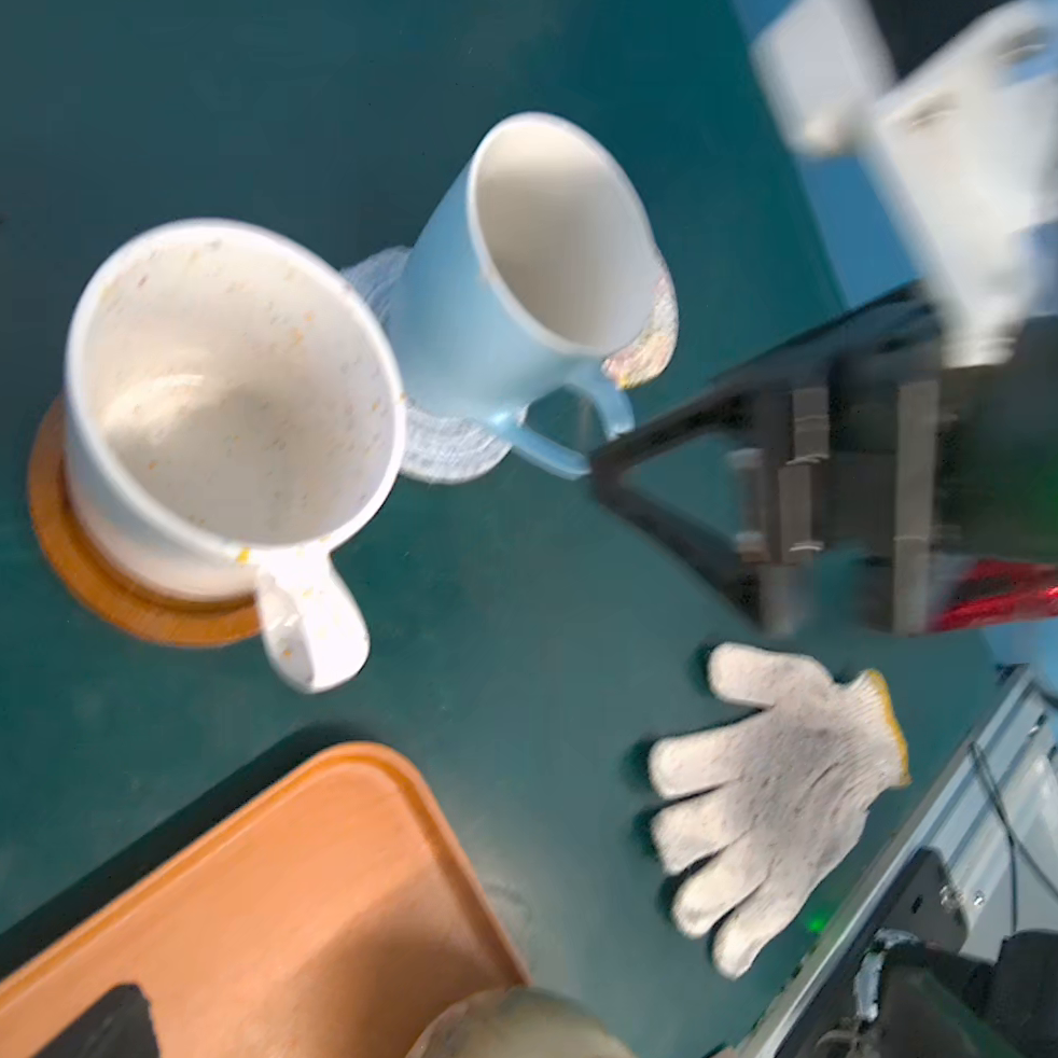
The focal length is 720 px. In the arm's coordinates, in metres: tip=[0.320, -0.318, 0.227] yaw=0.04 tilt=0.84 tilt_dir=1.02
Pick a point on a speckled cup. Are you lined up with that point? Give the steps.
Speckled cup: at (231, 375)
Spot straight below the gripper: (213, 838)
Offset right in the image ≈ -0.009 m (measured parallel to the ground, though from here the point appears right of the landing spot)
Offset up in the image ≈ 0.157 m
Image right, in the arm's axes = (cos(yaw), sin(yaw)) = (cos(0.04), sin(0.04)) = (0.999, 0.040)
Image up, in the arm's axes = (-sin(yaw), cos(yaw)) = (-0.040, 0.999)
Move = offset right × image right + offset up × image up = -0.009 × (0.999, 0.040) + 0.157 × (-0.040, 0.999) = (-0.015, 0.156) m
Goal = tip + move = (0.320, -0.318) + (-0.015, 0.156) = (0.305, -0.162) m
Length of the move = √((-0.015)² + 0.156²) = 0.157 m
Lined up (within 0.02 m)? 0.157 ≥ 0.02, so no
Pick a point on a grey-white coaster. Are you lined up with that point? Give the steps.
Grey-white coaster: at (454, 451)
Spot straight below the gripper: (213, 838)
Offset right in the image ≈ 0.093 m
Offset up in the image ≈ 0.154 m
Image right, in the arm's axes = (cos(yaw), sin(yaw)) = (cos(0.04), sin(0.04)) = (0.999, 0.040)
Image up, in the arm's axes = (-sin(yaw), cos(yaw)) = (-0.040, 0.999)
Move = offset right × image right + offset up × image up = 0.093 × (0.999, 0.040) + 0.154 × (-0.040, 0.999) = (0.087, 0.158) m
Goal = tip + move = (0.320, -0.318) + (0.087, 0.158) = (0.407, -0.160) m
Length of the move = √(0.087² + 0.158²) = 0.180 m
Lined up (within 0.02 m)? 0.180 ≥ 0.02, so no
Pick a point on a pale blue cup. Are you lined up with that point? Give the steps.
Pale blue cup: at (482, 272)
Spot straight below the gripper: (213, 838)
Offset right in the image ≈ 0.053 m
Offset up in the image ≈ 0.174 m
Image right, in the arm's axes = (cos(yaw), sin(yaw)) = (cos(0.04), sin(0.04)) = (0.999, 0.040)
Image up, in the arm's axes = (-sin(yaw), cos(yaw)) = (-0.040, 0.999)
Move = offset right × image right + offset up × image up = 0.053 × (0.999, 0.040) + 0.174 × (-0.040, 0.999) = (0.046, 0.176) m
Goal = tip + move = (0.320, -0.318) + (0.046, 0.176) = (0.366, -0.142) m
Length of the move = √(0.046² + 0.176²) = 0.182 m
Lined up (within 0.02 m)? 0.182 ≥ 0.02, so no
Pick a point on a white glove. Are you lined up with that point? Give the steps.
White glove: at (783, 779)
Spot straight below the gripper: (213, 838)
Offset right in the image ≈ 0.320 m
Offset up in the image ≈ 0.010 m
Image right, in the arm's axes = (cos(yaw), sin(yaw)) = (cos(0.04), sin(0.04)) = (0.999, 0.040)
Image up, in the arm's axes = (-sin(yaw), cos(yaw)) = (-0.040, 0.999)
Move = offset right × image right + offset up × image up = 0.320 × (0.999, 0.040) + 0.010 × (-0.040, 0.999) = (0.319, 0.023) m
Goal = tip + move = (0.320, -0.318) + (0.319, 0.023) = (0.639, -0.295) m
Length of the move = √(0.319² + 0.023²) = 0.320 m
Lined up (within 0.02 m)? 0.320 ≥ 0.02, so no
